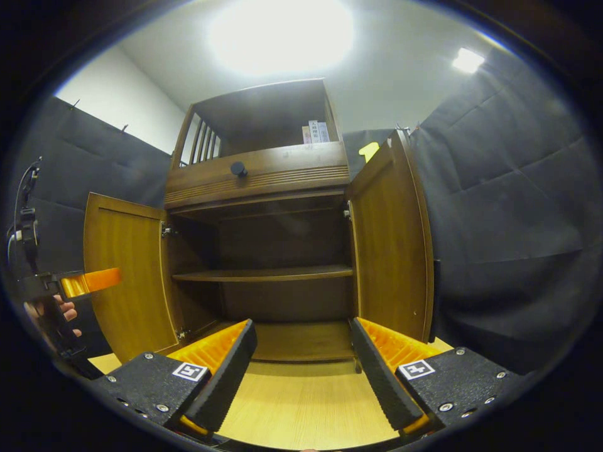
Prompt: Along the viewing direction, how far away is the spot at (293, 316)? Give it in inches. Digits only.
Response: 30.2

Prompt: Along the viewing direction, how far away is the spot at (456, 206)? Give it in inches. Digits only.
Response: 29.6

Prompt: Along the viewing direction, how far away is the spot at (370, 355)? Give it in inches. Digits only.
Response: 3.6

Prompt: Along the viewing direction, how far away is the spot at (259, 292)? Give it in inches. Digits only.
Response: 31.3

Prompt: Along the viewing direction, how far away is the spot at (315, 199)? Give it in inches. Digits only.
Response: 20.9

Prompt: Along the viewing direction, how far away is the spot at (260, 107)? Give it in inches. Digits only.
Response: 30.2

